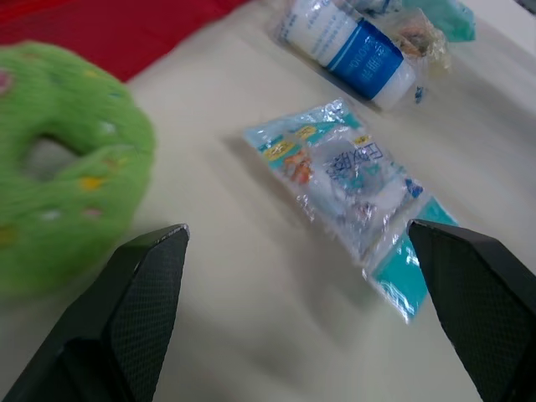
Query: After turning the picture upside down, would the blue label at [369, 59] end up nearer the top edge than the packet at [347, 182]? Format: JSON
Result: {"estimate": "no"}
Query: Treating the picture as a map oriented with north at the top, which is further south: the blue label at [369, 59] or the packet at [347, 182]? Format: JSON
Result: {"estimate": "the packet"}
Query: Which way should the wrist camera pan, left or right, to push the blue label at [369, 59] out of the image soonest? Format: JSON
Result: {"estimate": "left"}
